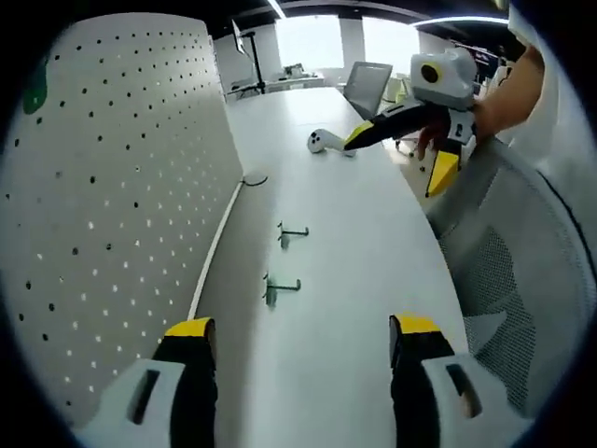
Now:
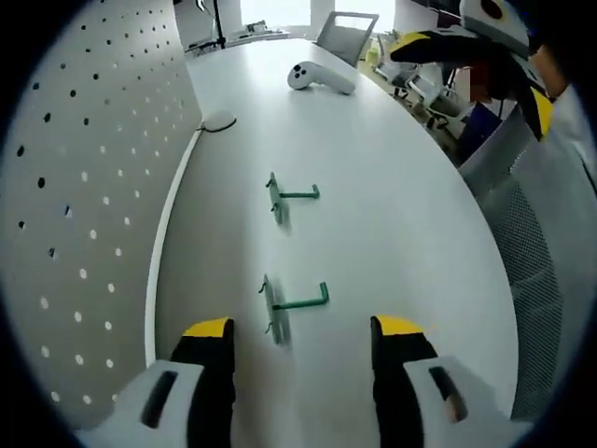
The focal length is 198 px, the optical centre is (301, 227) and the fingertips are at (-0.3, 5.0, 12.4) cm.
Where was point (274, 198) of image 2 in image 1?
[280, 233]
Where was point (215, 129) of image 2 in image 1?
[252, 183]
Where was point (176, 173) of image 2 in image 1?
[223, 217]
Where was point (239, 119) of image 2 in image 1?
[270, 175]
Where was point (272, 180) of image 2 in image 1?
[281, 223]
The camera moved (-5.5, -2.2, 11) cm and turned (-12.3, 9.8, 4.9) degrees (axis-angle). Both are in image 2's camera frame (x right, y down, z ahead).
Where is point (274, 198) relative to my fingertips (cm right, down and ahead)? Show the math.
Same point in image 1: (280, 233)
Lens distortion: small
Without the rotation = (280, 233) rotated by (12.3, -9.8, -4.9) degrees = (243, 193)
Disparity in x = 243 - 274 = -31 px
Pixels from centre = 243 - 301 = -58 px
Depth = (focal length * move right - pixels from centre * move ahead) / disparity = (198 * (-5.5) - (-58) * 11) / (-31) = (-1089 - (-638)) / (-31) = -451 / (-31) = 14.5 cm
Right of the camera = (x - centre x) * depth / focal length = (274 - 301) * 14.5 / 198 = -2.0 cm
Down from the camera = (y - centre y) * depth / focal length = (198 - 227) * 14.5 / 198 = -2.1 cm
From the fingertips = (right, down, depth) - fingertips = (-2.0, -2.1, 14.5) - (-0.3, 5.0, 12.4) = (-1.7, -7.1, 2.1) cm
Between the fingers? no
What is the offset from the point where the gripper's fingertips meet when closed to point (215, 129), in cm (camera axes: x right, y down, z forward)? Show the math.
Same point in image 1: (252, 183)
Lens distortion: too large to triangulate
Depth by eye ≈ 23.9 cm
Right of the camera ≈ -12.4 cm
Down from the camera ≈ -14.2 cm
From the fingertips = (right, down, depth) - fingertips = (-12.4, -14.2, 23.9) - (-0.3, 5.0, 12.4) = (-12.1, -19.2, 11.5) cm
Between the fingers? no
